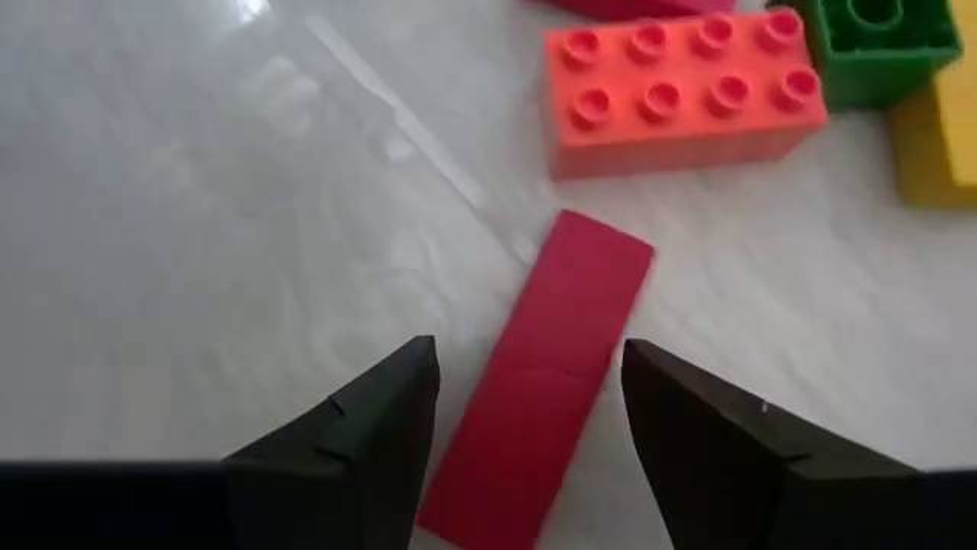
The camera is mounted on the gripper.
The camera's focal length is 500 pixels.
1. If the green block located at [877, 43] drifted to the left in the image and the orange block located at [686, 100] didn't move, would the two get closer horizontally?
Yes.
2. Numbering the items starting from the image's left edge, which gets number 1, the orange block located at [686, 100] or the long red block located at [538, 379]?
The long red block.
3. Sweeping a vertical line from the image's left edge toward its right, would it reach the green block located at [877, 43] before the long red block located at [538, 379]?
No.
